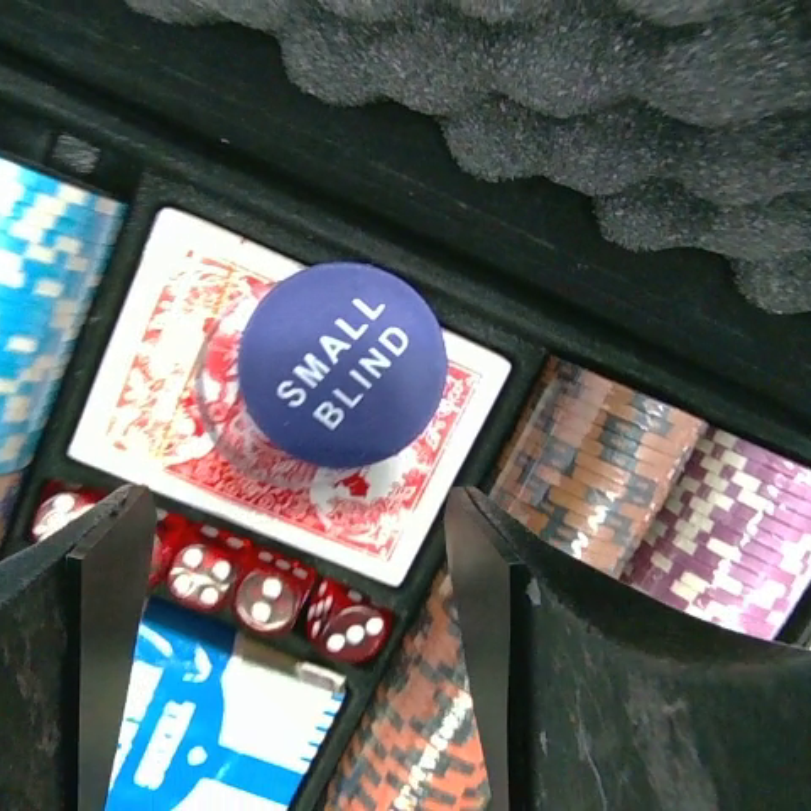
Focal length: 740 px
how wide would u say the blue button is
Give it in millimeters.
47 mm

please estimate depth for the blue button
Give it in millimeters.
165 mm

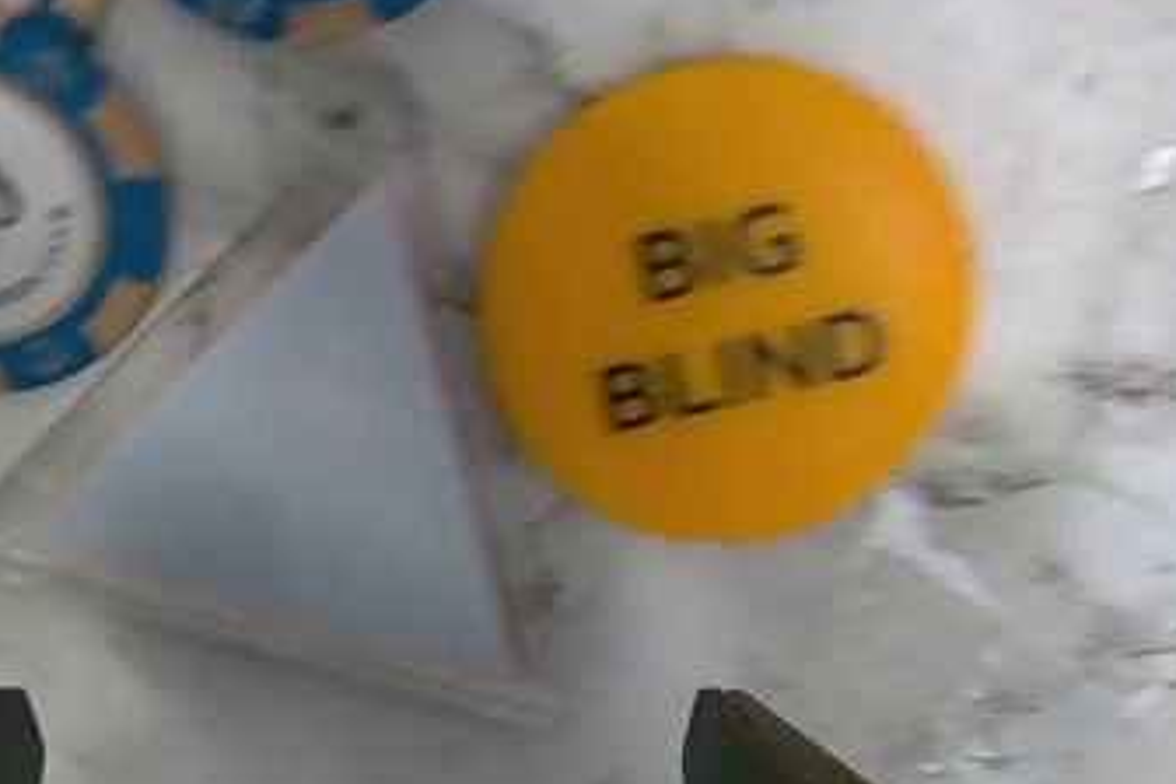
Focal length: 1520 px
how wide would u say the orange round BIG BLIND button is
Give it in millimeters.
48 mm

please estimate depth for the orange round BIG BLIND button
Give it in millimeters.
149 mm

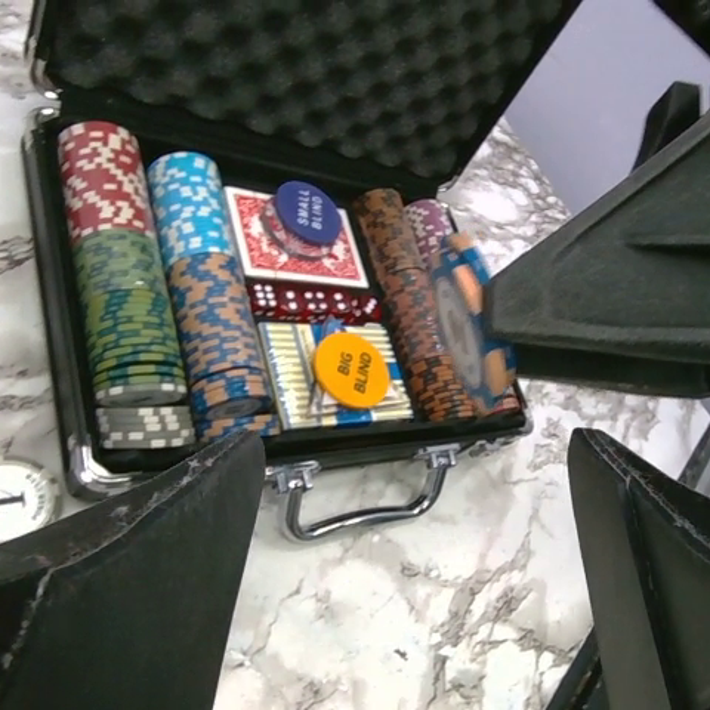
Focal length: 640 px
how wide would u say the yellow button is
Give it in millimeters.
49 mm

please estimate depth for the black case
Give it in millimeters.
420 mm

